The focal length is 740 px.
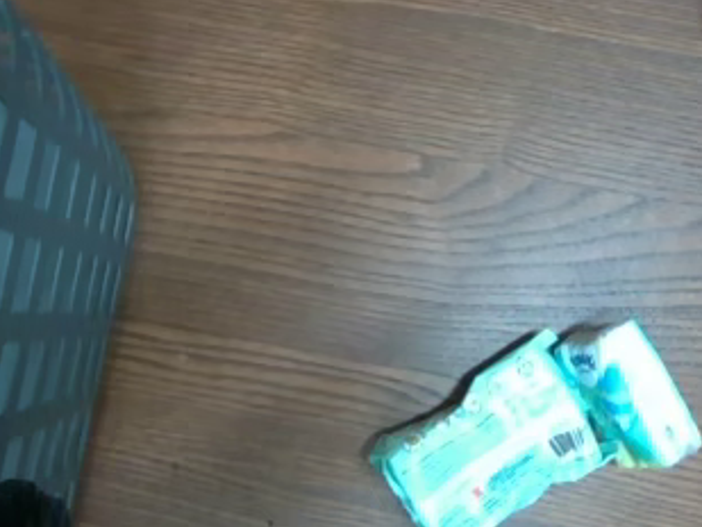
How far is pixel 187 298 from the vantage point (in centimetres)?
42.3

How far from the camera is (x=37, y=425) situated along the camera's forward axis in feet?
1.013

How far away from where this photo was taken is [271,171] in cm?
42.8

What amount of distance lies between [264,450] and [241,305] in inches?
3.21

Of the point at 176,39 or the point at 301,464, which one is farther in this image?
the point at 176,39

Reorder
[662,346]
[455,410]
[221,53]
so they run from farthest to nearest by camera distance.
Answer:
[221,53], [662,346], [455,410]

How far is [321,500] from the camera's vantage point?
1.343ft

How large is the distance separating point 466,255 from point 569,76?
123 millimetres

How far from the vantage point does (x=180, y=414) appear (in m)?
0.417

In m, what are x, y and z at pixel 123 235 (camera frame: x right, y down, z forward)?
(-0.115, -0.014, 0.387)

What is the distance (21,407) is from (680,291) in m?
0.339

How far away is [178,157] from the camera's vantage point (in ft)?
1.414

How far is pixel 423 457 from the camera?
14.73 inches

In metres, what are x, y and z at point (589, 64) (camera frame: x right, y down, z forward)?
(0.141, -0.118, 0.426)

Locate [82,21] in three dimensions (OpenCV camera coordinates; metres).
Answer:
(-0.155, -0.141, 0.441)

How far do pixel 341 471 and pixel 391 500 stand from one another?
32 millimetres

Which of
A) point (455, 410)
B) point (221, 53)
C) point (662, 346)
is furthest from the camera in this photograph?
point (221, 53)

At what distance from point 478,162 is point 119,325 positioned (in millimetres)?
223

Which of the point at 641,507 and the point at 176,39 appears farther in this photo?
the point at 176,39

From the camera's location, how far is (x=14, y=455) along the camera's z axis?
0.288 meters

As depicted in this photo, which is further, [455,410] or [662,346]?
[662,346]

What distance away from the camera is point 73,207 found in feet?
0.982

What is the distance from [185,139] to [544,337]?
0.759ft
